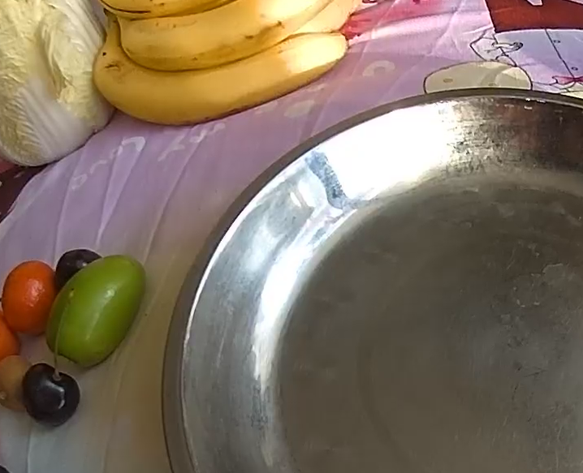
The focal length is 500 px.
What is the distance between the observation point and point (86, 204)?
296 mm

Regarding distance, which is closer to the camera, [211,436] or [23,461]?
[211,436]

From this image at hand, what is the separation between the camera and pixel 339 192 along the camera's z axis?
0.701 feet

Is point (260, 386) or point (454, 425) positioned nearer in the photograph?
point (454, 425)

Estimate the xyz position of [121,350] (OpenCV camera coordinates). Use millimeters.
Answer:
(-78, 46, 212)

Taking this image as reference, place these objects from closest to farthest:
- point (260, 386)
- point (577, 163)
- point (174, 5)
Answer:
1. point (260, 386)
2. point (577, 163)
3. point (174, 5)

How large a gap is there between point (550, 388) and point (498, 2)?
318 mm

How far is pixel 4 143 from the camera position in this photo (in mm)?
326

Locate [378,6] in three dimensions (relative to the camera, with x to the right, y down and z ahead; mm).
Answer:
(60, -195, 381)

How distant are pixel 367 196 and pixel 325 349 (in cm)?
7.2

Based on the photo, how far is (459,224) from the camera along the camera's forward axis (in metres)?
0.204

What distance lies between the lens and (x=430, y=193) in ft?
0.709

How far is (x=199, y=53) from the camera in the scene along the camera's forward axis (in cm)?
29.6

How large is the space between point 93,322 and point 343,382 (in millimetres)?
111

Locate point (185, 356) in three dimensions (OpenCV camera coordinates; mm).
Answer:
(-36, 38, 163)

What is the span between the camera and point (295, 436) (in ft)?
0.527

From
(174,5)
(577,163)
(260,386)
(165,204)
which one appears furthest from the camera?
(174,5)

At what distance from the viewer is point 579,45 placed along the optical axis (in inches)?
11.07

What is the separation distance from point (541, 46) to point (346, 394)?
262 mm

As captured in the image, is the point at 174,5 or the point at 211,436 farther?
the point at 174,5

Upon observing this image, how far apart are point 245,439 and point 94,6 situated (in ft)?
1.027

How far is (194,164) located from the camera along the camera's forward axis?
0.286 m

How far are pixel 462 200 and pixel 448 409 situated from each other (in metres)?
0.098
